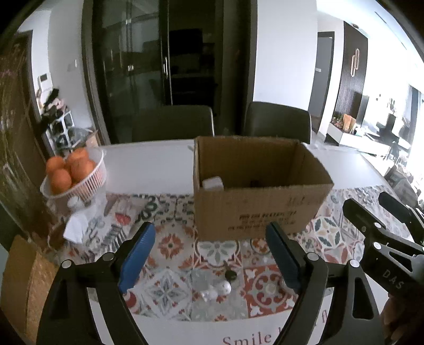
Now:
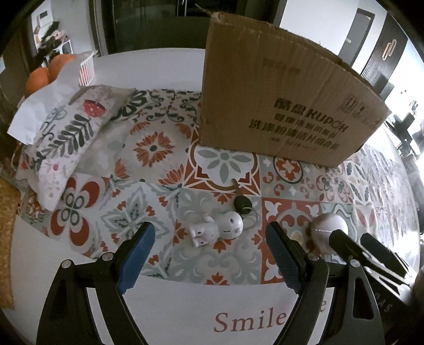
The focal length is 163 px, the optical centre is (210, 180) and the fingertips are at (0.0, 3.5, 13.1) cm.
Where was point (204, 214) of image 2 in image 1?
[208, 284]
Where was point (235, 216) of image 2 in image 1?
[225, 283]
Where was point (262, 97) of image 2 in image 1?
[231, 216]
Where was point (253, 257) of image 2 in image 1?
[241, 304]
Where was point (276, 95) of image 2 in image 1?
[239, 213]
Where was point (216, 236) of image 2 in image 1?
[216, 295]
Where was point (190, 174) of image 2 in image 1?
[197, 261]
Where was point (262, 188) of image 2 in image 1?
[243, 262]
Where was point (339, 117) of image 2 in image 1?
[287, 209]
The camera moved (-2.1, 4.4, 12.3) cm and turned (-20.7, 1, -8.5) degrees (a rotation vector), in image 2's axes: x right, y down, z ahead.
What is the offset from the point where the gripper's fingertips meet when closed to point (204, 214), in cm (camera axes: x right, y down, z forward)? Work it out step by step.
Match in image 1: (208, 284)
Lens distortion: too large to triangulate
Estimated depth: about 14.7 cm
Right of the camera = (x - centre x) * depth / focal length = (204 - 210) * 14.7 / 163 = -0.5 cm
Down from the camera = (y - centre y) * depth / focal length = (214 - 180) * 14.7 / 163 = 3.1 cm
From the fingertips = (right, down, depth) - fingertips = (-0.5, 3.1, 14.7) - (0.0, 3.5, 13.1) = (-0.5, -0.4, 1.6) cm
Is that point where the fingertips would close? no
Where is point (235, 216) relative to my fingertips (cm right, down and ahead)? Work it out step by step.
Match in image 1: (225, 283)
Lens distortion: significant, but it mostly cancels in the depth
With the camera's turn undone = (225, 283) rotated by (20.7, -1, 8.5) degrees = (211, 214)
Disparity in x = 211 - 235 = -24 px
Pixels from centre = 211 - 210 = 1 px
Depth = (focal length * move right - pixels from centre * move ahead) / disparity = (163 * (-2.1) - 1 * 12.3) / (-24) = (-342.3 - 12.3) / (-24) = -354.6 / (-24) = 14.8 cm
Right of the camera = (x - centre x) * depth / focal length = (235 - 210) * 14.8 / 163 = 2.3 cm
Down from the camera = (y - centre y) * depth / focal length = (216 - 180) * 14.8 / 163 = 3.3 cm
From the fingertips = (right, down, depth) - fingertips = (2.3, 3.3, 14.8) - (0.0, 3.5, 13.1) = (2.3, -0.2, 1.7) cm
Is that point where the fingertips would close? no
